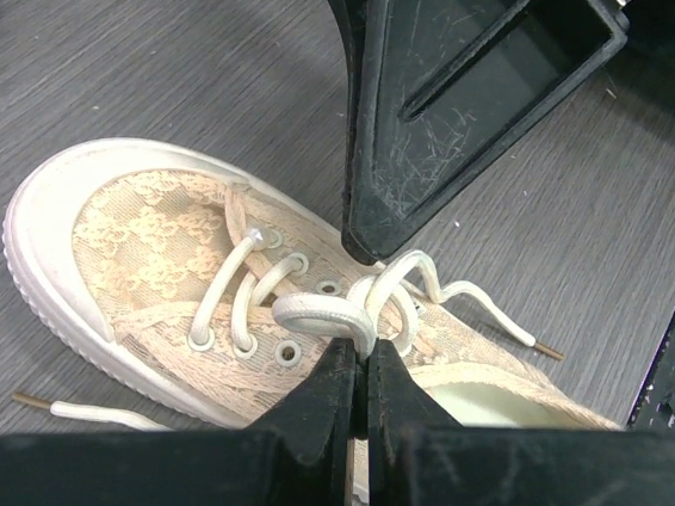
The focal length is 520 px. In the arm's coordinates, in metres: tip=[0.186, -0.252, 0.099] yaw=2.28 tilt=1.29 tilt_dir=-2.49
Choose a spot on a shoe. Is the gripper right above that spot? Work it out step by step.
Shoe: pixel (180, 271)
Spot straight below the gripper: (359, 348)
Error right in the picture ≈ -0.061 m
Error up in the picture ≈ 0.041 m
Picture right, in the arm's axes = (cos(yaw), sin(yaw)) = (cos(2.28), sin(2.28)) = (-0.651, 0.759)
Picture up, in the arm's axes = (-sin(yaw), cos(yaw)) = (-0.759, -0.651)
Move = error right × picture right + error up × picture up = -0.061 × (-0.651, 0.759) + 0.041 × (-0.759, -0.651) = (0.009, -0.073) m
Goal = tip + move = (0.186, -0.252) + (0.009, -0.073) = (0.195, -0.325) m
Length of the move = √(0.009² + (-0.073)²) = 0.074 m
Lined up (within 0.02 m)? 0.074 ≥ 0.02, so no
